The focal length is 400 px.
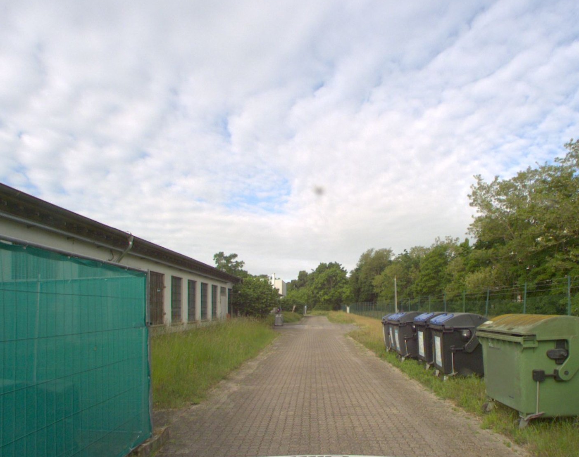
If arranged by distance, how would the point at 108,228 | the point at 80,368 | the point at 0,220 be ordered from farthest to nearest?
1. the point at 108,228
2. the point at 0,220
3. the point at 80,368

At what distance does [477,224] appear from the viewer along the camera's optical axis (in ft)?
127

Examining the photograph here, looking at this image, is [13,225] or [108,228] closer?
[13,225]

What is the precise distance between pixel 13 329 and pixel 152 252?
1469 centimetres

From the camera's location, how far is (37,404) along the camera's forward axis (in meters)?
2.57

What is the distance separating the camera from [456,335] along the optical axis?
7.50 meters

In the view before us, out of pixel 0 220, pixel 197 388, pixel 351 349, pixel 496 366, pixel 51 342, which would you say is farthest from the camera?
pixel 351 349

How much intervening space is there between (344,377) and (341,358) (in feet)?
12.7

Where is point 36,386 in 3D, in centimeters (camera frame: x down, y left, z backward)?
(103, 166, -258)

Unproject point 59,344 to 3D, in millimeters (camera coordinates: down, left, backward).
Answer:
(830, 1654, -2884)

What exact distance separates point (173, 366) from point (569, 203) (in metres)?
29.9

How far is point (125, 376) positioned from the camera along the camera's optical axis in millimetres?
3762

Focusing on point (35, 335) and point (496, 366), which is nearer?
point (35, 335)

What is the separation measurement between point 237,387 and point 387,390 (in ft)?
9.80

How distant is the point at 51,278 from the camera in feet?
9.49

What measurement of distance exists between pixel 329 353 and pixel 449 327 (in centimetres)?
749

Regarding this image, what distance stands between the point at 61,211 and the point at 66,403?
857 cm

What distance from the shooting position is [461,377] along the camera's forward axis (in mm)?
7208

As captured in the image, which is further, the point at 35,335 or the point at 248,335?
the point at 248,335

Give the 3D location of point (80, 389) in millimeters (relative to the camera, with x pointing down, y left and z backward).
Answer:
(1259, 1640, -3077)

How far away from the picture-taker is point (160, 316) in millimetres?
17635

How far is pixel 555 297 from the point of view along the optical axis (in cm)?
3157

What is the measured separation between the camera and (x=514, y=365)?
14.9 feet
